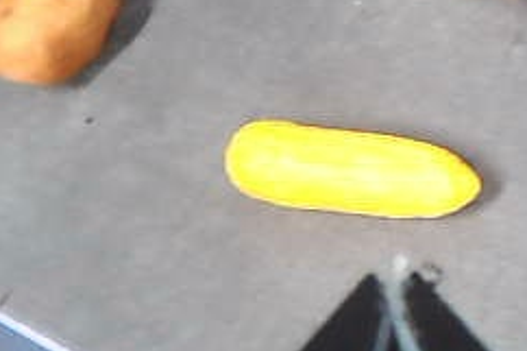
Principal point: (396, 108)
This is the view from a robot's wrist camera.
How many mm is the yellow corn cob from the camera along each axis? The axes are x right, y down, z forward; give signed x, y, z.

(-55, 29, 496)

